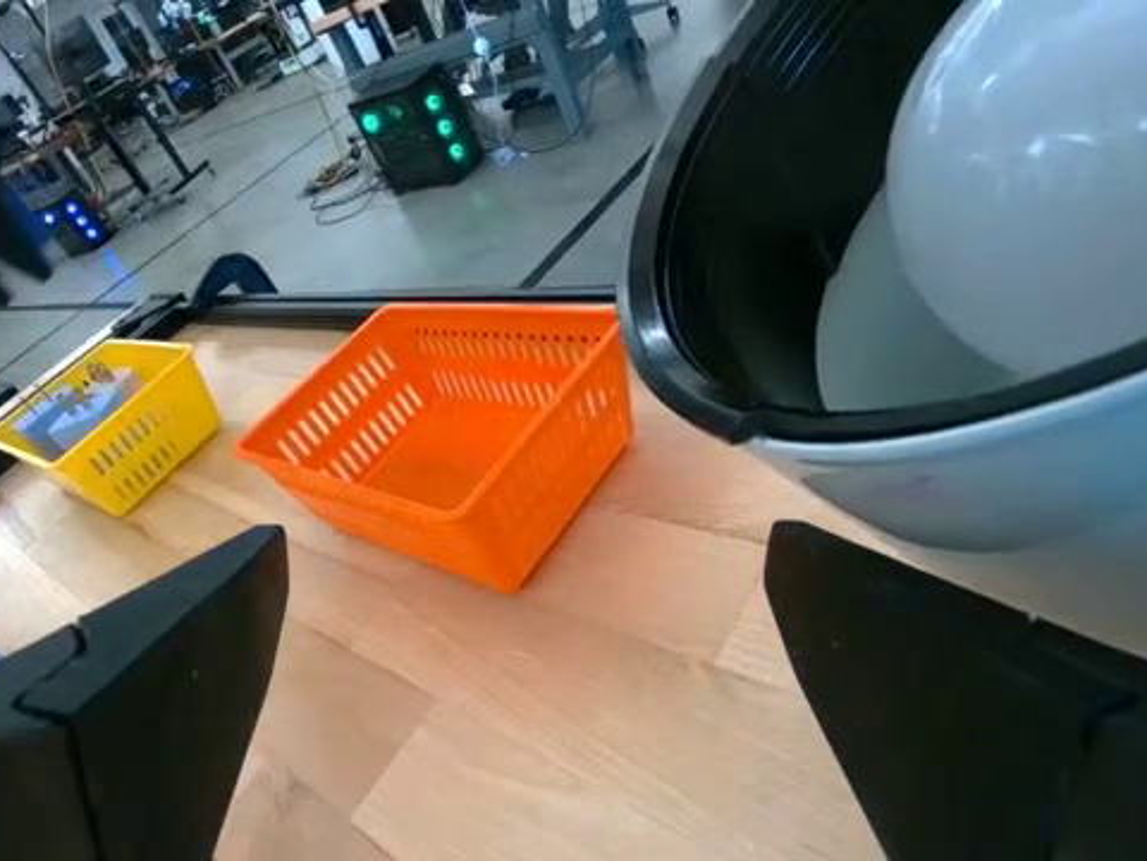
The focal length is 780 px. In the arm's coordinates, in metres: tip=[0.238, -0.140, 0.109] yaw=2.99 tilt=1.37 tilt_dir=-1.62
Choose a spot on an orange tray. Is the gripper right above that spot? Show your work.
Orange tray: pixel (455, 443)
Where the gripper would land: below the picture
Error right in the picture ~ -0.072 m
Error up in the picture ~ 0.222 m
Picture right, in the arm's axes = (cos(yaw), sin(yaw)) = (cos(2.99), sin(2.99)) = (-0.989, 0.151)
Picture up, in the arm's axes = (-sin(yaw), cos(yaw)) = (-0.151, -0.989)
Move = error right * picture right + error up * picture up = -0.072 * (-0.989, 0.151) + 0.222 * (-0.151, -0.989) = (0.038, -0.230) m
Goal = tip + move = (0.238, -0.140) + (0.038, -0.230) = (0.276, -0.370) m
Length of the move = sqrt(0.038**2 + (-0.230)**2) = 0.233 m
Lined up (within 0.02 m)? 0.233 >= 0.02, so no
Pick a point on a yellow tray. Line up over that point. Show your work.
Yellow tray: pixel (113, 417)
Where the gripper would land: below the picture
Error right in the picture ~ -0.261 m
Error up in the picture ~ 0.288 m
Picture right, in the arm's axes = (cos(yaw), sin(yaw)) = (cos(2.99), sin(2.99)) = (-0.989, 0.151)
Picture up, in the arm's axes = (-sin(yaw), cos(yaw)) = (-0.151, -0.989)
Move = error right * picture right + error up * picture up = -0.261 * (-0.989, 0.151) + 0.288 * (-0.151, -0.989) = (0.215, -0.324) m
Goal = tip + move = (0.238, -0.140) + (0.215, -0.324) = (0.453, -0.464) m
Length of the move = sqrt(0.215**2 + (-0.324)**2) = 0.389 m
Lined up before the move (within 0.02 m)? 0.389 >= 0.02, so no
